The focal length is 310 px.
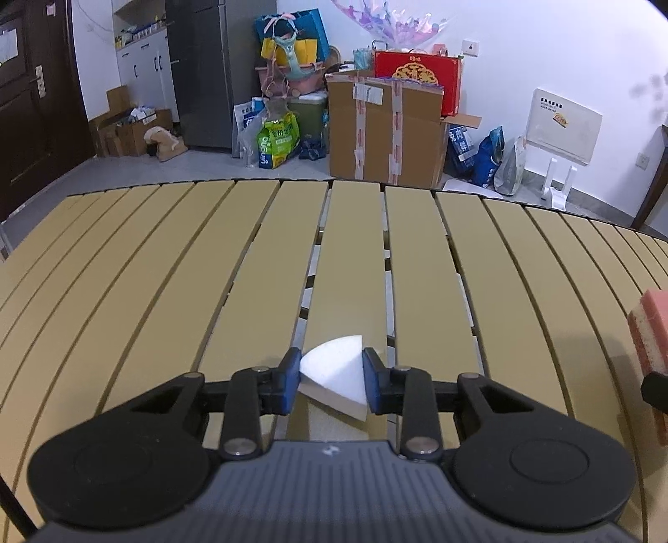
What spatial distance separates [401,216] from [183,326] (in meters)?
0.224

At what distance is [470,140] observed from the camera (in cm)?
150.6

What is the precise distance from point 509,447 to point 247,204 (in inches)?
12.72

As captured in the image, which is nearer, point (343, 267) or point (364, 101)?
point (343, 267)

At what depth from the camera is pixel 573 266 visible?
24.8cm

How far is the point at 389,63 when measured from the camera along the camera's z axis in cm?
115.7

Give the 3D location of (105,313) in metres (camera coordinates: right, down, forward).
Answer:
(-0.188, 0.028, 0.207)

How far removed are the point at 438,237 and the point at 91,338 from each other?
311 millimetres

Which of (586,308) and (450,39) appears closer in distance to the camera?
(586,308)

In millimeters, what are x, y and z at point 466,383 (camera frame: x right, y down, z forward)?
(43, 33, 90)

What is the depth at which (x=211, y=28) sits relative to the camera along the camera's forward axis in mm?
1247

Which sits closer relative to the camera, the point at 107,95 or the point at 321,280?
the point at 321,280

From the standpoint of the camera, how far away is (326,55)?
1.530 m

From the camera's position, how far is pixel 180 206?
0.329 metres

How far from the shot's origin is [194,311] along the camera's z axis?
8.36 inches

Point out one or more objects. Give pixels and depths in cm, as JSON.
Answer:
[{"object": "white foam wedge", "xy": [334, 382], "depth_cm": 13.3}, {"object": "desk", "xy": [167, 272], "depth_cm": 24.4}]

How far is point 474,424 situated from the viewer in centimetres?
6.9

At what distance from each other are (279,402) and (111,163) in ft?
9.377
